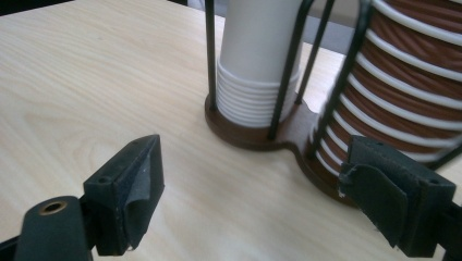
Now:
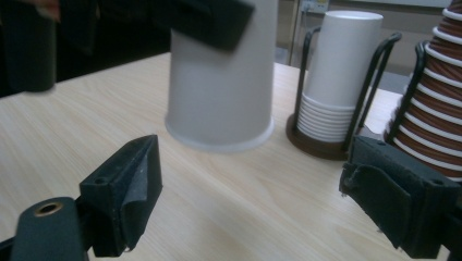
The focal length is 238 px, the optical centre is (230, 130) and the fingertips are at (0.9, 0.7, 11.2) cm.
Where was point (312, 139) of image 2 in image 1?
[233, 124]
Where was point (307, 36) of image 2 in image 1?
out of view
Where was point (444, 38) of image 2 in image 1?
out of view
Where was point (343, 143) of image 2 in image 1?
[269, 128]
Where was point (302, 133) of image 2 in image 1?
[222, 115]
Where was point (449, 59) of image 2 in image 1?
[402, 17]
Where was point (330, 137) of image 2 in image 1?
[254, 121]
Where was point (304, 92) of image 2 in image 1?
[219, 62]
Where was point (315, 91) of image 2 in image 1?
[232, 63]
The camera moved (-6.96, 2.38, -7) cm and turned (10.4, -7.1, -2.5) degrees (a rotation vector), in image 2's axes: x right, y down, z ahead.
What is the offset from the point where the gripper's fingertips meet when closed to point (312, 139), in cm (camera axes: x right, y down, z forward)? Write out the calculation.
In image 1: (233, 124)
Lens distortion: small
With the camera's turn undone = (233, 124) rotated by (-10.4, 7.1, 2.5) degrees = (262, 168)
Parallax in x = 262 - 312 = -50 px
Pixels from centre = 262 - 230 = 32 px
Depth = (focal length * move right - pixels from centre * move ahead) / parallax = (238 * (-6.96) - 32 * (-7)) / (-50) = (-1656.48 - (-224)) / (-50) = -1432.48 / (-50) = 28.6 cm
Right of the camera = (x - centre x) * depth / focal length = (312 - 230) * 28.6 / 238 = 9.9 cm
Down from the camera = (y - centre y) * depth / focal length = (139 - 130) * 28.6 / 238 = 1.1 cm
Offset = (right, down, depth) - fingertips = (9.9, 1.1, 28.6) - (0.9, 0.7, 11.2) = (9.0, 0.4, 17.4) cm
Would closing now pinch that exact spot? no
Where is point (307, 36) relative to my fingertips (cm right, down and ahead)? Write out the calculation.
In image 1: out of view, so can't triangulate
Depth by eye ~ 24.8 cm
Right of the camera = (x - centre x) * depth / focal length = (307 - 230) * 24.8 / 238 = 8.0 cm
Down from the camera = (y - centre y) * depth / focal length = (36 - 130) * 24.8 / 238 = -9.8 cm
Offset = (right, down, depth) - fingertips = (8.0, -9.8, 24.8) - (0.9, 0.7, 11.2) = (7.1, -10.5, 13.6) cm
Would closing now pinch that exact spot? no
